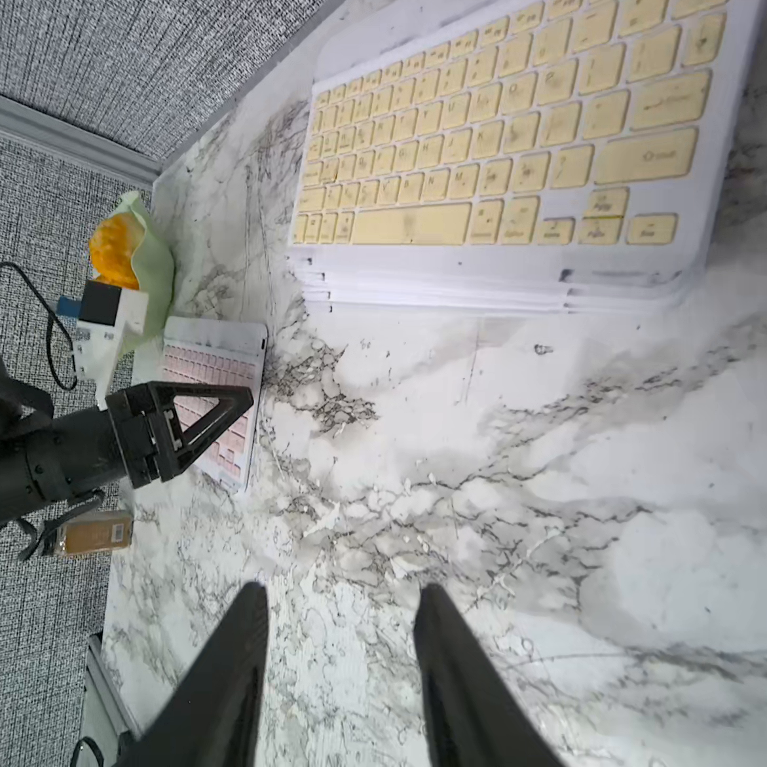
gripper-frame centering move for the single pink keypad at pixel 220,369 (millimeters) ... left: 133, down: 127
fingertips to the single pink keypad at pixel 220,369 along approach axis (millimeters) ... 352
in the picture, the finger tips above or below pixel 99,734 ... above
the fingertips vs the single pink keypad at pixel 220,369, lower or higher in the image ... lower
